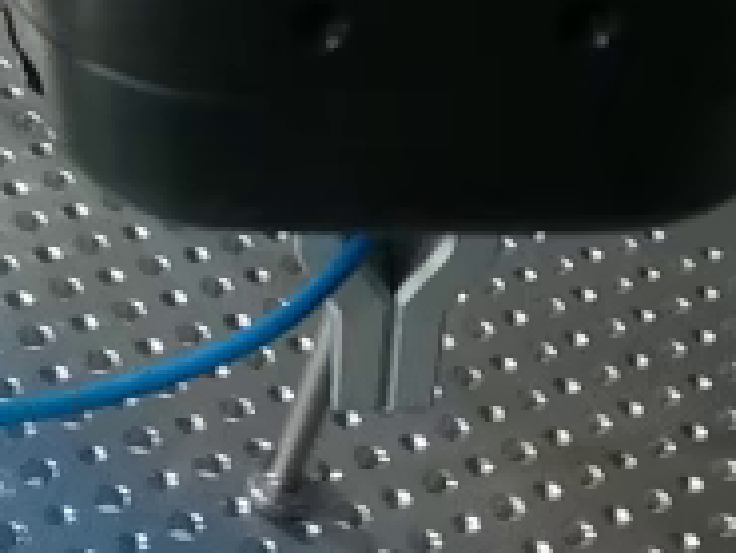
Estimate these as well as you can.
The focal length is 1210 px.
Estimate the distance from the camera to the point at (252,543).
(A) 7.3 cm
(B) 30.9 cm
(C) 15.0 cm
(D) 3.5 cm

B

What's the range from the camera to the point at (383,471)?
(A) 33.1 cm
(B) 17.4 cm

A

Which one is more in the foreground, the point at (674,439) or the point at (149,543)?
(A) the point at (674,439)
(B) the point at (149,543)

B

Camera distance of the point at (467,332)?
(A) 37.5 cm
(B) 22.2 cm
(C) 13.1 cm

A

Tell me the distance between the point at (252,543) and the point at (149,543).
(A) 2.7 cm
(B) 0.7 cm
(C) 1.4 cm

A

